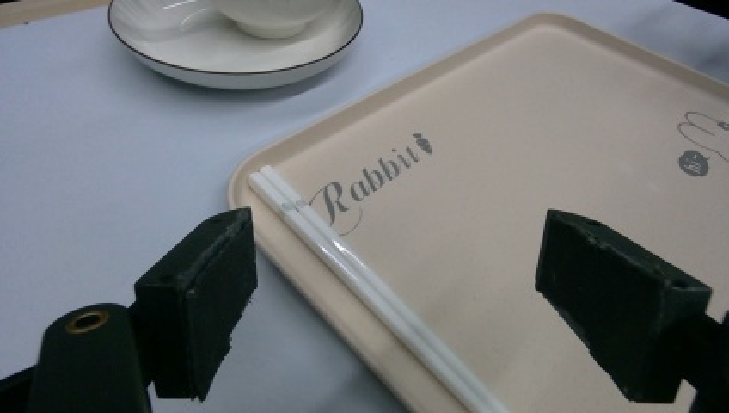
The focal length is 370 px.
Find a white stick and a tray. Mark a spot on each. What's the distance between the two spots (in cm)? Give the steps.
White stick: pixel (269, 184), depth ≈ 20.6 cm
Tray: pixel (556, 119), depth ≈ 27.6 cm
Offset in the image plane ≈ 20.3 cm
Depth offset = 27.6 − 20.6 = 7.0 cm
Total distance = √(offset in the image plane² + depth offset²) = √(20.3² + 7.0²) = 21.5 cm
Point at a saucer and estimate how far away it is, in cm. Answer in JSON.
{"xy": [183, 38], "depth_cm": 28.5}
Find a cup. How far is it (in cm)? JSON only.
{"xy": [272, 19], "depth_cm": 25.9}
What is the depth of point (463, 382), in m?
0.15
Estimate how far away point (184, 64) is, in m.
0.26
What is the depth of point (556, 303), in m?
0.09
